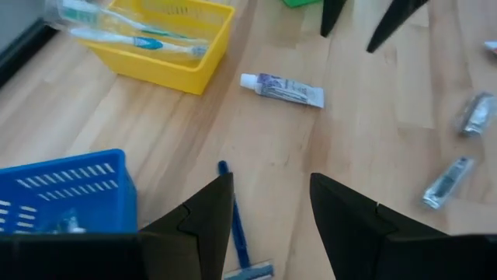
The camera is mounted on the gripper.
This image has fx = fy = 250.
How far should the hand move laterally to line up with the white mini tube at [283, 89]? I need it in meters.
Looks like 0.03 meters to the right.
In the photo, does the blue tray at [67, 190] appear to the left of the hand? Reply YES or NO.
YES.
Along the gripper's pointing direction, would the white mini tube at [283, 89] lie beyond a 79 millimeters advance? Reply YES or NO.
YES.
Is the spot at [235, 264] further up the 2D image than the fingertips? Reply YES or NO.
NO.
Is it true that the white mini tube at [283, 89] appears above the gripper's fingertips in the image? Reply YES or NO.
YES.
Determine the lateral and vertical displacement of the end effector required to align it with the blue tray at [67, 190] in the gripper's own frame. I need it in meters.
Move 0.18 meters to the left and 0.06 meters down.
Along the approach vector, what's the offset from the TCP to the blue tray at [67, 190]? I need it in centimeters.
Close to 10 centimeters.
